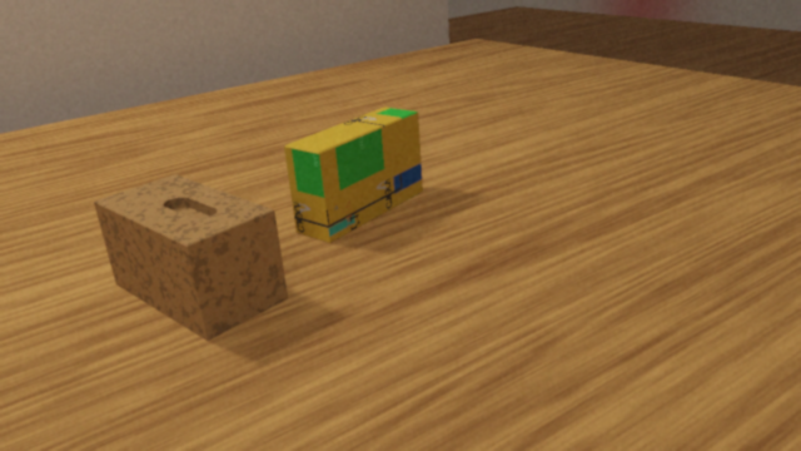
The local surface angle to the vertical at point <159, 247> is 0 deg.
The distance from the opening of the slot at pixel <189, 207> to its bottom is 0.2 inches.
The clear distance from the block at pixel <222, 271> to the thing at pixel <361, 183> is 2.0 inches.
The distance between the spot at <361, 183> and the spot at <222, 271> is 4.7 inches.
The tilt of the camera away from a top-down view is 66 deg.
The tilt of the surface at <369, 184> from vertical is 0 deg.
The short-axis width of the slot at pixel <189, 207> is 0.5 inches.
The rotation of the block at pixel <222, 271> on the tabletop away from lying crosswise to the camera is 43 deg.
